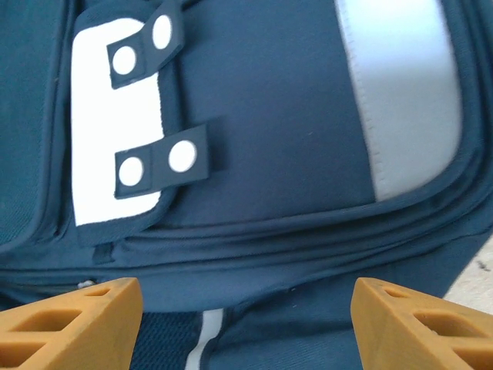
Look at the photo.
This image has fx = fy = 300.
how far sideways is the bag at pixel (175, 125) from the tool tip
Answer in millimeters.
left 36 millimeters

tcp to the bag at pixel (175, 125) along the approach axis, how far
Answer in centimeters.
roughly 7.6 centimeters

